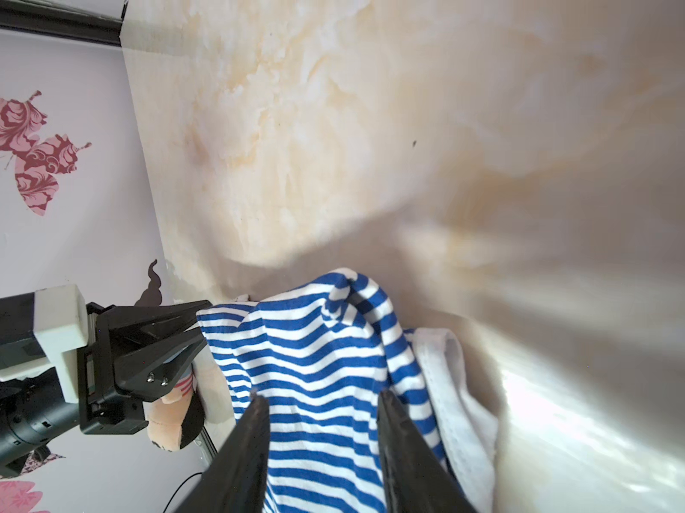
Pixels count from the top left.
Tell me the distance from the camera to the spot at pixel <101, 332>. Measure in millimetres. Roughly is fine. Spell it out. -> two hundred thirty-two millimetres
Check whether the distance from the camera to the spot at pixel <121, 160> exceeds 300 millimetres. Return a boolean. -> true
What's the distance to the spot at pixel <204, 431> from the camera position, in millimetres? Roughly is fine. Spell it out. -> six hundred three millimetres
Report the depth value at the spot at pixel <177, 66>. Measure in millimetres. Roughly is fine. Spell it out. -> two hundred seventy-five millimetres
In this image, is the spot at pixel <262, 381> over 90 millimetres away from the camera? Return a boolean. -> true
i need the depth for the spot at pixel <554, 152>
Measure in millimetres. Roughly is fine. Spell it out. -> eighty millimetres
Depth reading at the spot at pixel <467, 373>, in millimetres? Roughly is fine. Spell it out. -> one hundred fifteen millimetres
